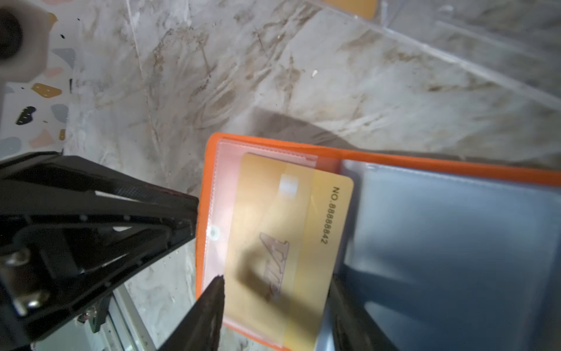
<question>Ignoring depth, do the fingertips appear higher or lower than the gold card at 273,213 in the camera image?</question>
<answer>lower</answer>
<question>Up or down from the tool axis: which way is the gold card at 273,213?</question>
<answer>up</answer>
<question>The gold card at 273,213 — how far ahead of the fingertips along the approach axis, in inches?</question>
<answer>0.5 inches</answer>
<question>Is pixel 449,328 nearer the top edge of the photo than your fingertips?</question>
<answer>no</answer>
